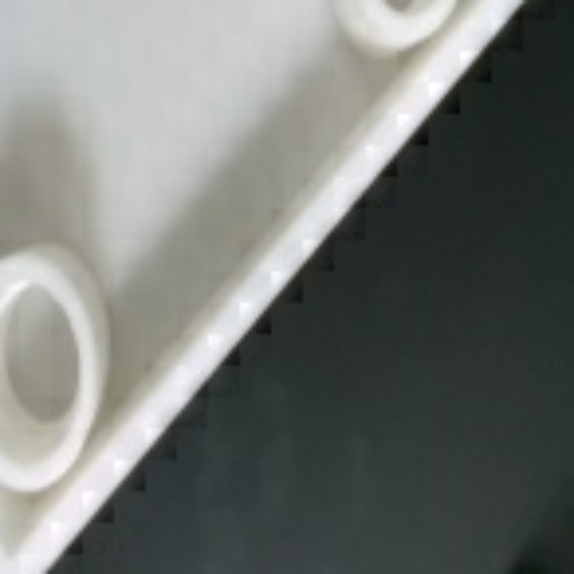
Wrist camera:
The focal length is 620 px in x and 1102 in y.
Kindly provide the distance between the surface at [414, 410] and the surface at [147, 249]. 0.087 meters
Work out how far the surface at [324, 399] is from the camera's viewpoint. 0.190 meters
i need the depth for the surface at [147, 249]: 0.178 meters
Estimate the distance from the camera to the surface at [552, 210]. 0.201 meters
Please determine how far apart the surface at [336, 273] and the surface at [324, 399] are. 0.022 meters
